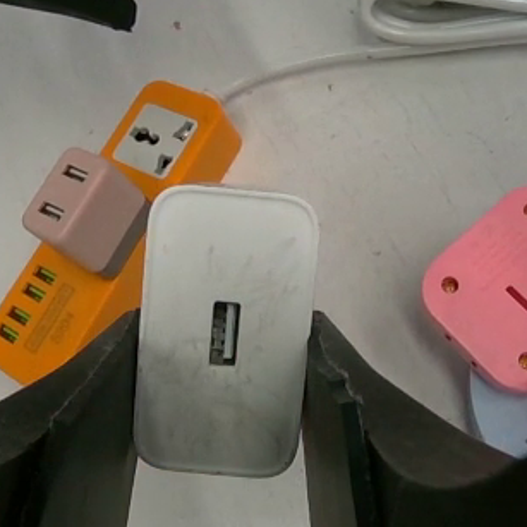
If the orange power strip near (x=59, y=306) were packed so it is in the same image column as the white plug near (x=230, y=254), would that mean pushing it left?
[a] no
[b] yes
[a]

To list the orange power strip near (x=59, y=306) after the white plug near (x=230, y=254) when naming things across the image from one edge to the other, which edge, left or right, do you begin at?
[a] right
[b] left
[a]

